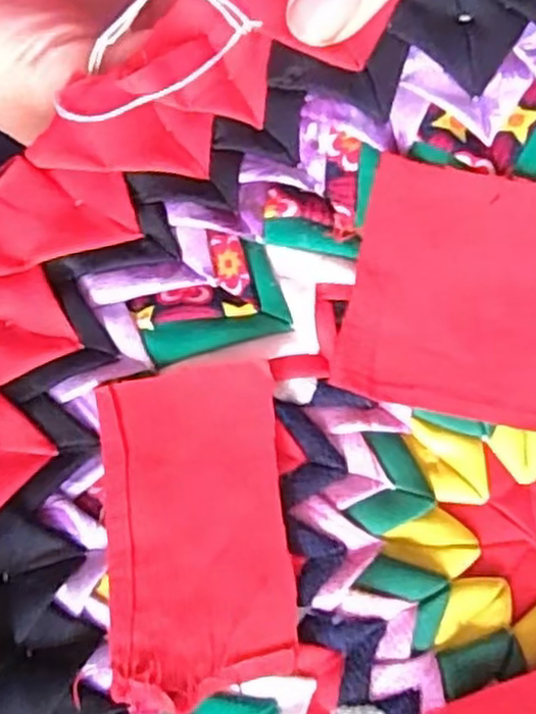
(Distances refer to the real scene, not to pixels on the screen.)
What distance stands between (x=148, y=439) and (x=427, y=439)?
0.210 feet

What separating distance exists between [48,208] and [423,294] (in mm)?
93

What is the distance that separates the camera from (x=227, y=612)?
0.160 meters

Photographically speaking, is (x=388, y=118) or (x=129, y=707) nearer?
(x=129, y=707)

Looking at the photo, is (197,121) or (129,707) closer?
(129,707)

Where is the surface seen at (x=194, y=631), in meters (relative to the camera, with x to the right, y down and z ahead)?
(-0.016, 0.059, 0.159)

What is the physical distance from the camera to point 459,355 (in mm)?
175

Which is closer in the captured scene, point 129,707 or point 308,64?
point 129,707

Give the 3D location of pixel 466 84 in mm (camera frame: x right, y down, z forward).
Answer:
(45, -62, 178)

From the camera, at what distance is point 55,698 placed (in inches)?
6.05

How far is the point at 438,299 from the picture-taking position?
176 mm

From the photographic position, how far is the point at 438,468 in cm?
17.5

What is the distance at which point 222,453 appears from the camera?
0.555 ft

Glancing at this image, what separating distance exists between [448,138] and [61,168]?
9.3 centimetres

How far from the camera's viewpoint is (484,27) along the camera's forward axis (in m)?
0.177

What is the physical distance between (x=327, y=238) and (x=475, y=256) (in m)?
0.034

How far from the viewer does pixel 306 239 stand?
17.9cm

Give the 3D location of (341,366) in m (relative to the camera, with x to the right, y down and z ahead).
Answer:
(0.016, 0.002, 0.169)

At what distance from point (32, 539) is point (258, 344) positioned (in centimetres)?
6.7

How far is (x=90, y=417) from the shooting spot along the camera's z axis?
0.172 meters

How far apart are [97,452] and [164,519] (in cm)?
2.2
